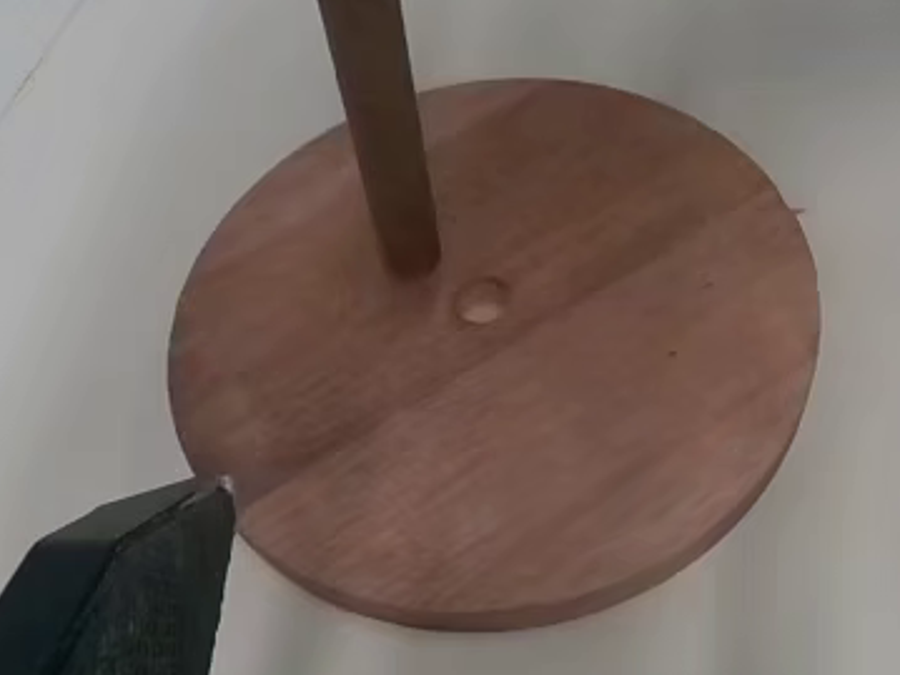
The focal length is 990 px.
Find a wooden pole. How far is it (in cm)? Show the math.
Position in the image: (364, 36)
Edge pixels: (329, 47), (402, 29)
Apparent span = √((402 - 329)² + (47 - 29)²) = 75 px
Real span ≈ 1.3 cm
Depth = focal length · real span / apparent span = 990 · 1.3 / 75 = 17.2 cm
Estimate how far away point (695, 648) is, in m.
0.181
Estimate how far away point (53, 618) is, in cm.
6.8
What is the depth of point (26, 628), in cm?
6.8
